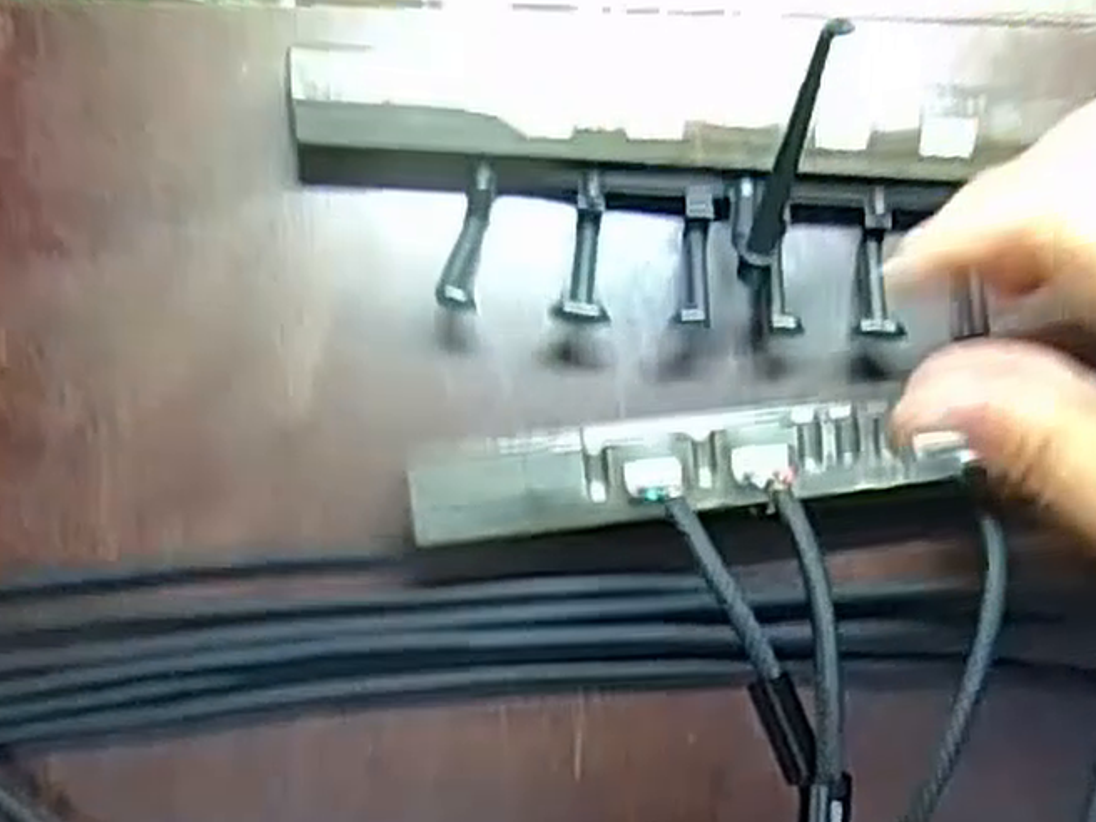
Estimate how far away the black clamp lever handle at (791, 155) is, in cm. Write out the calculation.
Opposite edges: (844, 19), (753, 265)
Real span: about 4.8 cm
Apparent span = sqrt((844 - 753)^2 + (265 - 19)^2) = 262 px
Focal length: about 1270 px
Distance = focal length * real span / apparent span = 1270 * 4.8 / 262 = 23.3 cm
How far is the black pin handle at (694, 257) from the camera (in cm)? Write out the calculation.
Opposite edges: (697, 185), (692, 327)
Real span: about 3.0 cm
Apparent span = sqrt((697 - 692)^2 + (327 - 185)^2) = 142 px
Distance = focal length * real span / apparent span = 1270 * 3.0 / 142 = 26.8 cm
